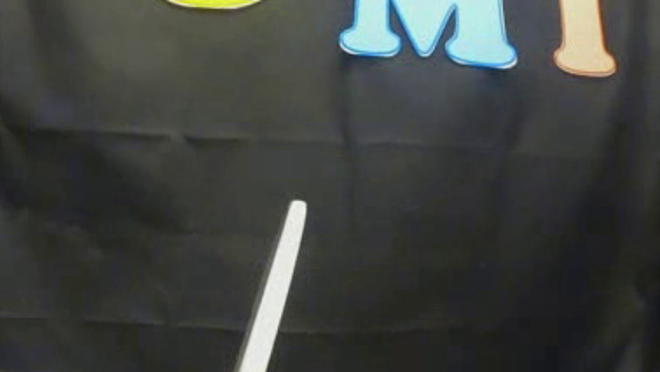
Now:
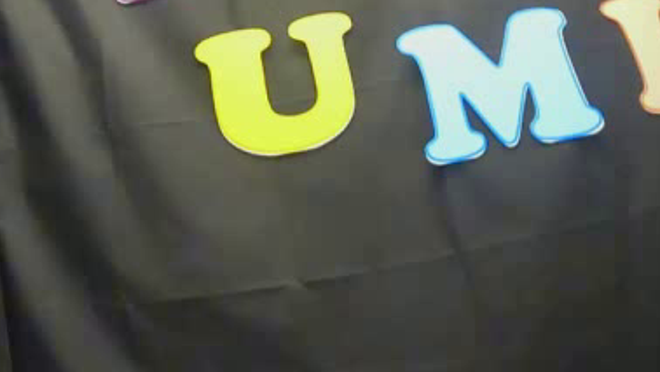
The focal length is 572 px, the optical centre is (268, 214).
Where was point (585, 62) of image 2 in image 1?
[515, 4]
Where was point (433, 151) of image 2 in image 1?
[347, 39]
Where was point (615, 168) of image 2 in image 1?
[514, 106]
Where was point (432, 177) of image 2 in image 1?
[339, 63]
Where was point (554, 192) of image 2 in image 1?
[452, 110]
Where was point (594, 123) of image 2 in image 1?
[507, 59]
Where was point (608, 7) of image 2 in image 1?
out of view
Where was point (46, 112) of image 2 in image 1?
out of view
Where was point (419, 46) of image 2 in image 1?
out of view
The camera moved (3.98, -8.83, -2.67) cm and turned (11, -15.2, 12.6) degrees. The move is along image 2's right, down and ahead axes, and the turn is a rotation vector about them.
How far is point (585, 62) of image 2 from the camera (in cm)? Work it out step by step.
Match in image 1: (515, 4)
Lens distortion: too large to triangulate
Depth ≈ 99.7 cm
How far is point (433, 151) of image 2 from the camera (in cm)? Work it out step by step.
Match in image 1: (347, 39)
Lens distortion: too large to triangulate
Depth ≈ 103.5 cm
